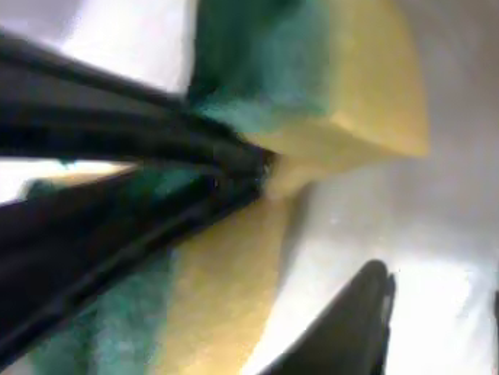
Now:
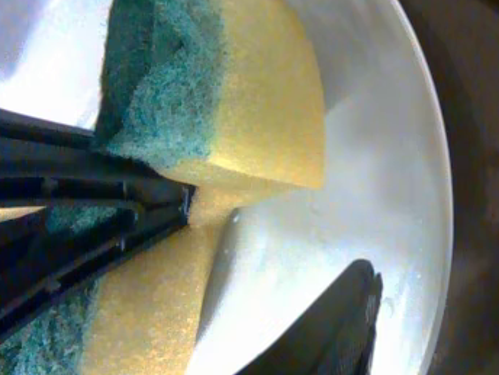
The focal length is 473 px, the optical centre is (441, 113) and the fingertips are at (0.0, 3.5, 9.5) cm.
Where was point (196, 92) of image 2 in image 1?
[314, 47]
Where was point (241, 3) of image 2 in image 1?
out of view
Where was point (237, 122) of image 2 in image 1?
[354, 80]
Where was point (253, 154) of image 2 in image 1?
[367, 114]
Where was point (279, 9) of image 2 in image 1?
out of view
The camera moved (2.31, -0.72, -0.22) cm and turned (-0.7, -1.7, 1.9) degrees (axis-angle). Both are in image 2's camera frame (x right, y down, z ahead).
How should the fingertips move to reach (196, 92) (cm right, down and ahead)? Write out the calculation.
Same point in image 1: (314, 47)
Lens distortion: small
Corrected for the turn = (314, 47) rotated by (0.7, 1.7, -1.9) degrees = (327, 46)
Disparity in x = 327 − 196 = 131 px
Pixels from centre = 327 − 441 = -114 px
Depth = (focal length × move right − pixels from centre × move ahead) / disparity = (473 × 2.31 − (-114) × (-0.22)) / 131 = (1092.63 − 25.08) / 131 = 1067.55 / 131 = 8.1 cm
Right of the camera = (x − centre x) × depth / focal length = (196 − 441) × 8.1 / 473 = -4.2 cm
Down from the camera = (y − centre y) × depth / focal length = (92 − 113) × 8.1 / 473 = -0.4 cm
Offset = (right, down, depth) − fingertips = (-4.2, -0.4, 8.1) − (0.0, 3.5, 9.5) = (-4.2, -3.9, -1.4) cm
Between the fingers? no
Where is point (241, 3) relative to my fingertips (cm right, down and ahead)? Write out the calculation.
Same point in image 1: out of view, so can't triangulate
Depth ≈ 10.8 cm
Right of the camera = (x − centre x) × depth / focal length = (241 − 441) × 10.8 / 473 = -4.6 cm
Down from the camera = (y − centre y) × depth / focal length = (3 − 113) × 10.8 / 473 = -2.5 cm
Offset = (right, down, depth) − fingertips = (-4.6, -2.5, 10.8) − (0.0, 3.5, 9.5) = (-4.6, -6.0, 1.3) cm
Between the fingers? no
